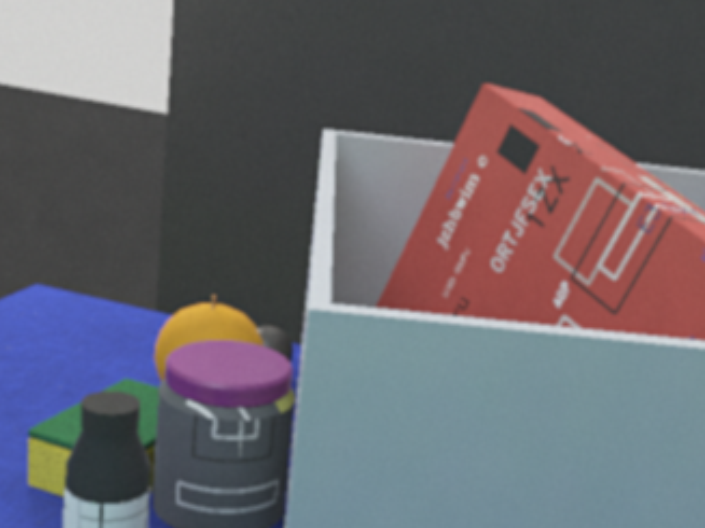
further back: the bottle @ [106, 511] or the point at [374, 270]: The point at [374, 270].
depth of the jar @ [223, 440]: 69.2 centimeters.
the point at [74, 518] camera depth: 61.2 centimeters.
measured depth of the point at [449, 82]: 123.0 centimeters.
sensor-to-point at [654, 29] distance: 114.9 centimeters.
